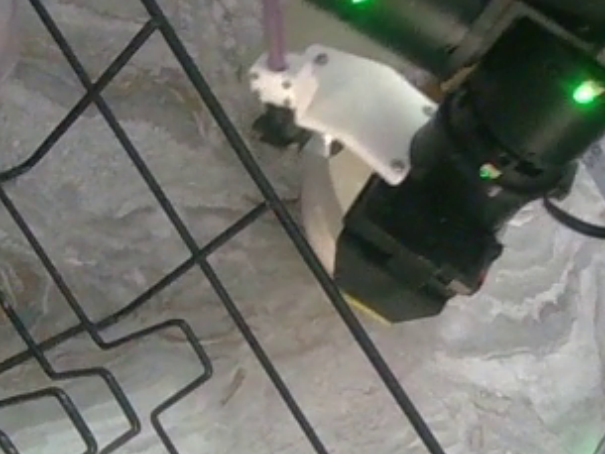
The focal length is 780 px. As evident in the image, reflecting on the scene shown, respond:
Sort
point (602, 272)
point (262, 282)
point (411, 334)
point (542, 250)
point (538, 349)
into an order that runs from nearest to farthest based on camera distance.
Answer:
point (262, 282)
point (411, 334)
point (538, 349)
point (542, 250)
point (602, 272)

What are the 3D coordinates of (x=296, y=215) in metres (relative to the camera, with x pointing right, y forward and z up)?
(-0.002, 0.482, 0.007)

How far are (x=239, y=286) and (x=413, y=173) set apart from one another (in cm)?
14.3

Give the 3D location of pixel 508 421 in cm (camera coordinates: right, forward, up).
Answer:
(14.0, 51.4, -13.3)

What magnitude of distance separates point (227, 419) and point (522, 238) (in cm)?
31.6

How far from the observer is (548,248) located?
0.630m

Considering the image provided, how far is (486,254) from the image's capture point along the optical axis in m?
0.330

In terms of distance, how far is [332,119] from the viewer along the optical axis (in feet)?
1.105

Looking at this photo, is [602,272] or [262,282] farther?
[602,272]

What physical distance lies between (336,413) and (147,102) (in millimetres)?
201

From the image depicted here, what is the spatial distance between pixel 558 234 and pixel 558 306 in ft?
0.241

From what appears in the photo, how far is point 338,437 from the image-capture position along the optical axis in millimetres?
430

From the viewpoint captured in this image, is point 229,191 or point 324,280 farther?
point 229,191

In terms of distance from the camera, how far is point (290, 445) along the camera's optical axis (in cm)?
41.0

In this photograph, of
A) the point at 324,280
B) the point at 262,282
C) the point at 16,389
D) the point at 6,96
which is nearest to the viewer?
the point at 324,280

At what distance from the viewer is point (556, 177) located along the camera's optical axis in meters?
0.300

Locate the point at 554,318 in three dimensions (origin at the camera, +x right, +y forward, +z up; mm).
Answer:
(199, 595, -72)

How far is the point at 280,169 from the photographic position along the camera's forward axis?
0.489 metres

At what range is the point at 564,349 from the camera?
58.6 cm

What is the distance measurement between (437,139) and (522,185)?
39mm

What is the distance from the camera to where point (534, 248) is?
2.025 ft

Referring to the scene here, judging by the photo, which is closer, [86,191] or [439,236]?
[439,236]

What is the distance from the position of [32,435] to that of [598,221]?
20.90 inches
